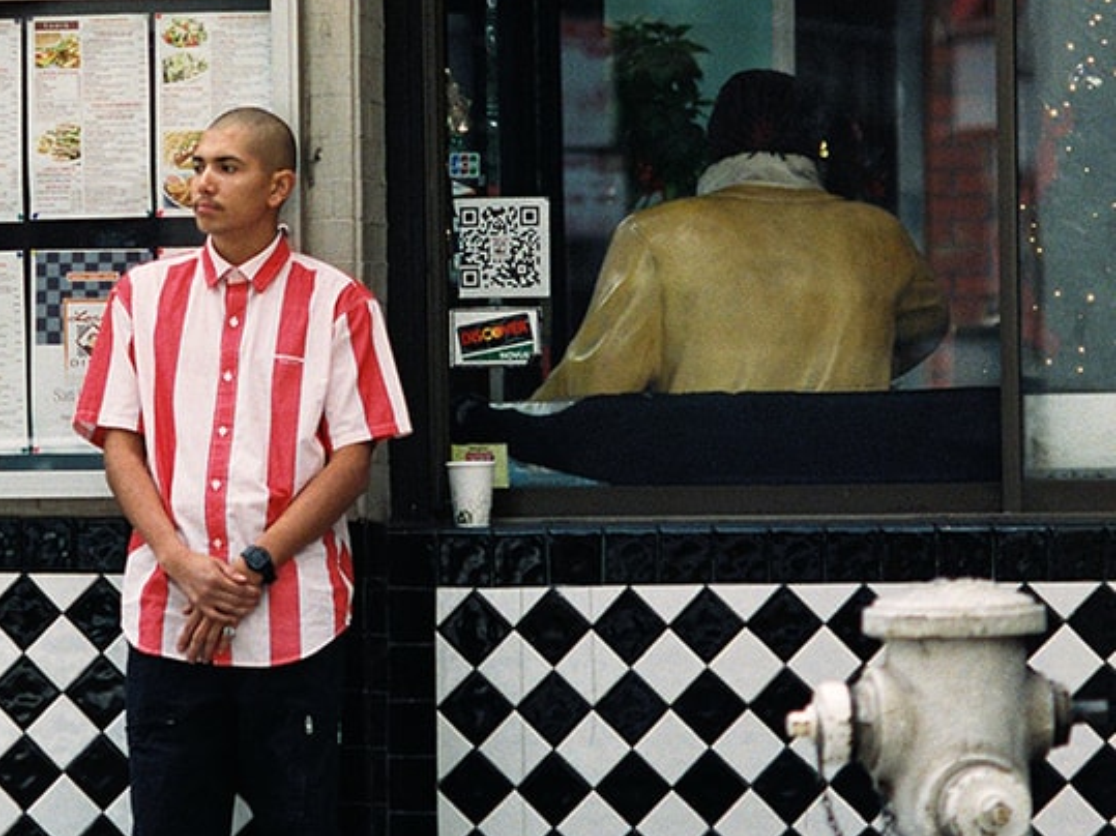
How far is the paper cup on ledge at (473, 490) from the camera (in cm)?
1806.2
